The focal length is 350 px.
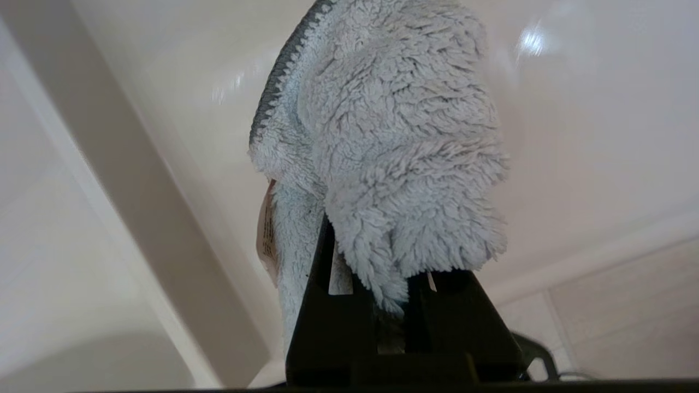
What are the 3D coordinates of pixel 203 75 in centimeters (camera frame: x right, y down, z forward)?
(-10.1, -8.4, 23.9)

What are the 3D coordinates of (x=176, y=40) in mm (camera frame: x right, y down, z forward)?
(-118, -107, 235)

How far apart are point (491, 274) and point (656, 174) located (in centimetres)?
11.2

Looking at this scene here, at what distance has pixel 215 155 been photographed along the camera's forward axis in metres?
0.252

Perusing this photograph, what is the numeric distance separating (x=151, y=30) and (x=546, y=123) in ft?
0.864

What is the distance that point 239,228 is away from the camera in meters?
0.262

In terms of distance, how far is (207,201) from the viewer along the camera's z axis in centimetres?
26.1

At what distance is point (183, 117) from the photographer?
0.248 m

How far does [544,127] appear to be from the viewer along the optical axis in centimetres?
21.0

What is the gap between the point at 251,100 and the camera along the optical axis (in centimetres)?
23.8

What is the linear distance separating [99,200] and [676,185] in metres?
0.341

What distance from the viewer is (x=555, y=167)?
21.5 centimetres

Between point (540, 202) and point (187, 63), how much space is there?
0.824 ft

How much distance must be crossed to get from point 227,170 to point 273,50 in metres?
0.089

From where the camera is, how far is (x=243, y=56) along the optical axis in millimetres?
232

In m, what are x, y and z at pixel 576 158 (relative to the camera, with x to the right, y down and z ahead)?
(0.136, -0.024, 0.211)

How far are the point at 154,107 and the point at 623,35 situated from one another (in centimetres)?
29.8

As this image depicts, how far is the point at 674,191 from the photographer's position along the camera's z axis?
0.676 ft
